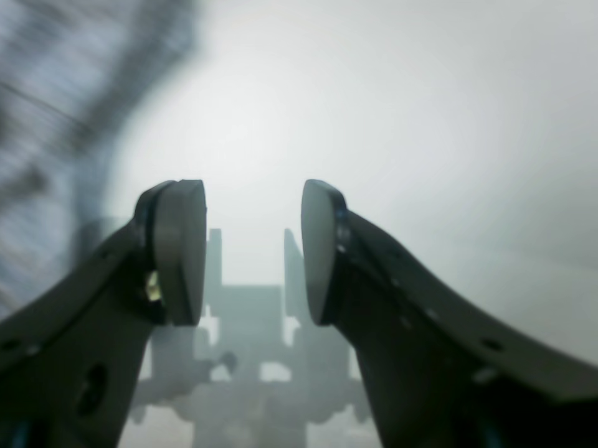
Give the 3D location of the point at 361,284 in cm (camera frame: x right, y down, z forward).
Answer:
(1.4, 1.4, 8.0)

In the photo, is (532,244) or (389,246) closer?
(389,246)

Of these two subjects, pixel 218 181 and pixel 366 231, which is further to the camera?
pixel 218 181

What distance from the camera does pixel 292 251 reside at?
192 millimetres

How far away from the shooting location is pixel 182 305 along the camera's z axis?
0.087 metres

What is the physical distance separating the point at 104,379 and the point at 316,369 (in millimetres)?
151

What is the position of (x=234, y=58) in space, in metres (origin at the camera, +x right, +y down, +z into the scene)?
(-0.035, -0.089, 0.181)

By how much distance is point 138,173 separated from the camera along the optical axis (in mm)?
176

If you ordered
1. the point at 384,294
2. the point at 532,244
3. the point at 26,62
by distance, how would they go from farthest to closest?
the point at 532,244, the point at 26,62, the point at 384,294

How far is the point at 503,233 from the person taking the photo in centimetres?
21.1

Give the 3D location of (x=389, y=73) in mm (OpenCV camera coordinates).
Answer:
(50, -84, 196)

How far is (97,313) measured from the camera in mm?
63

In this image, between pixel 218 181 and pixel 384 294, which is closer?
pixel 384 294

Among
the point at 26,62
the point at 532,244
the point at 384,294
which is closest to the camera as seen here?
the point at 384,294

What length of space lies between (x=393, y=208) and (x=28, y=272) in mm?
194

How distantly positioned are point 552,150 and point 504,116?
0.037 metres

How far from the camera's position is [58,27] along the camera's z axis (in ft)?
0.503

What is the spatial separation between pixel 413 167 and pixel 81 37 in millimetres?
186

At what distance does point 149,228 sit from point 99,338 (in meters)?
0.027

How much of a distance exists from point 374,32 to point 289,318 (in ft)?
0.549

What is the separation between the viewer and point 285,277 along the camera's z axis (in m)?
0.193

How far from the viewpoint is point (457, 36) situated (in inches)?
7.92

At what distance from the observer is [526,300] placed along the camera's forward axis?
216mm
